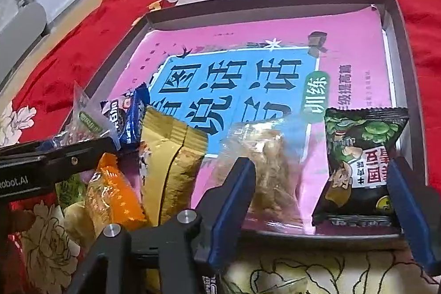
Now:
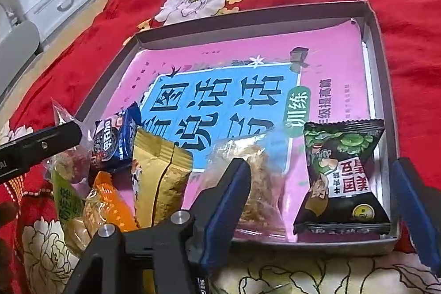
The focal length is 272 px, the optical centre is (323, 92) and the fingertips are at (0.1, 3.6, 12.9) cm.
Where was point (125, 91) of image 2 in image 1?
[133, 71]
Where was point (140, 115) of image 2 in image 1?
[149, 97]
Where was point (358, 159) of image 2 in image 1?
[384, 148]
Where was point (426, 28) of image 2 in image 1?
out of view
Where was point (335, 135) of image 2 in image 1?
[359, 122]
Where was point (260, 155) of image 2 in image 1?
[278, 140]
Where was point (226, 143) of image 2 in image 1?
[242, 126]
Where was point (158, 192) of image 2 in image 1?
[167, 177]
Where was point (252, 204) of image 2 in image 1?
[269, 192]
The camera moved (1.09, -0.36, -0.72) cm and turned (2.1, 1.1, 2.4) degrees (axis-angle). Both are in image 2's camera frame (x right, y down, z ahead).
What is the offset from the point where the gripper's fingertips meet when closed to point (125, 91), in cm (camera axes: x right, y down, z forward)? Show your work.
Same point in image 1: (133, 71)
Lens distortion: too large to triangulate
Depth by eye ≈ 25.7 cm
Right of the camera ≈ -23.2 cm
Down from the camera ≈ -0.1 cm
Offset = (right, down, depth) − fingertips = (-23.2, -0.1, 25.7) − (0.1, 3.6, 12.9) = (-23.3, -3.7, 12.8) cm
If I closed now, would that point be between the fingertips? no
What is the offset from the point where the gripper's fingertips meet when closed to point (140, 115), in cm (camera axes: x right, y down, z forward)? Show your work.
Same point in image 1: (149, 97)
Lens distortion: too large to triangulate
Depth by eye ≈ 20.4 cm
Right of the camera ≈ -16.5 cm
Down from the camera ≈ 2.1 cm
Offset = (right, down, depth) − fingertips = (-16.5, 2.1, 20.4) − (0.1, 3.6, 12.9) = (-16.6, -1.5, 7.5) cm
If I closed now, would that point be between the fingertips? no
